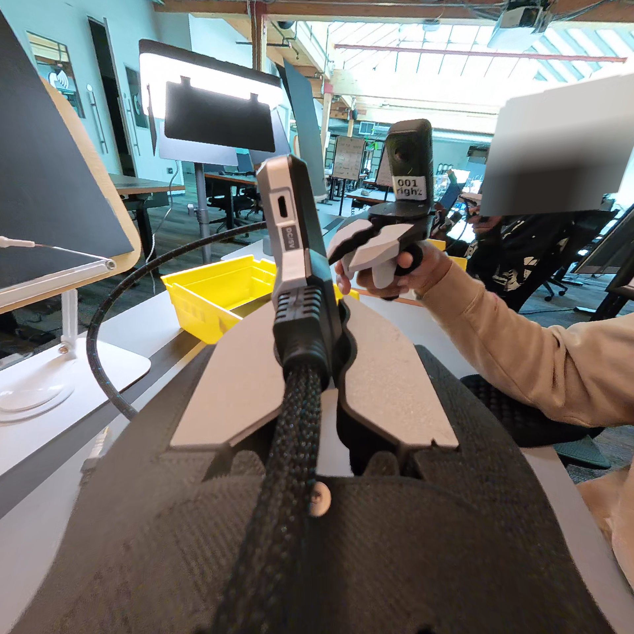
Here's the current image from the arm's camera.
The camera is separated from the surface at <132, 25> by 4137 millimetres.
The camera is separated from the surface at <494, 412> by 387 millimetres.
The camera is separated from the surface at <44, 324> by 1584 millimetres.
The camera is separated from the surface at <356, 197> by 2755 millimetres.
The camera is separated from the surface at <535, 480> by 57 millimetres.
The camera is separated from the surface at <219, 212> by 4803 millimetres.
